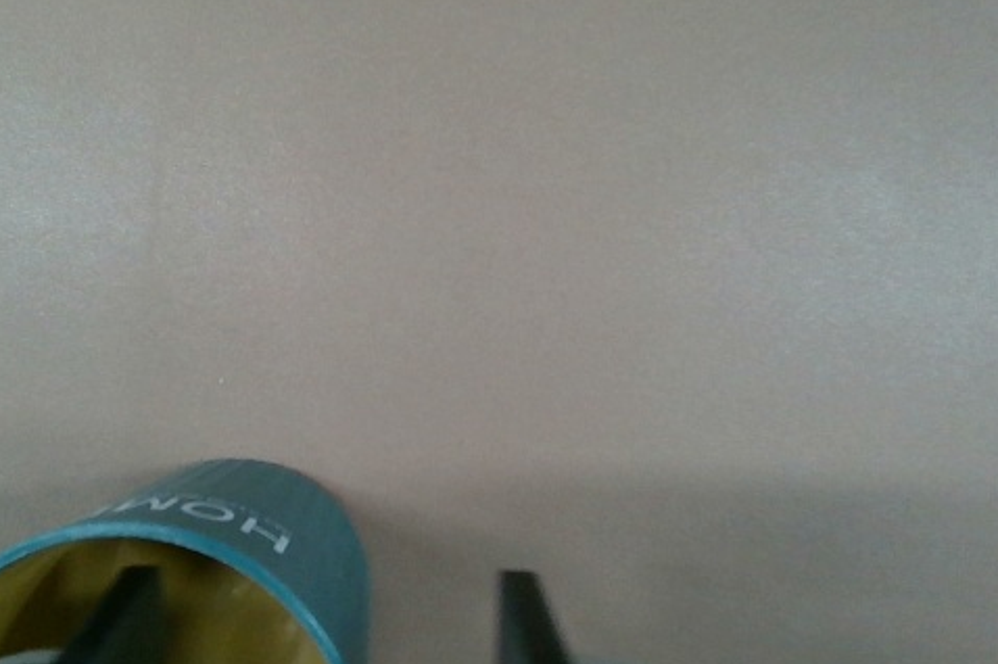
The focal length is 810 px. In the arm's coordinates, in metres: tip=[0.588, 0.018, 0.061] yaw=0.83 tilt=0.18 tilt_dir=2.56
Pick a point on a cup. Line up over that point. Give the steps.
Cup: at (276, 550)
Spot straight below the gripper: (336, 606)
Gap right in the image ~ -0.011 m
Gap up in the image ~ 0.013 m
Image right, in the arm's axes = (cos(yaw), sin(yaw)) = (cos(0.83), sin(0.83)) = (0.675, 0.738)
Image up, in the arm's axes = (-sin(yaw), cos(yaw)) = (-0.738, 0.675)
Move = gap right * image right + gap up * image up = -0.011 * (0.675, 0.738) + 0.013 * (-0.738, 0.675) = (-0.017, 0.001) m
Goal = tip + move = (0.588, 0.018) + (-0.017, 0.001) = (0.571, 0.019) m
Distance to move = sqrt((-0.017)**2 + 0.001**2) = 0.017 m
Already lined up (within 0.02 m)? 0.017 < 0.02, so yes
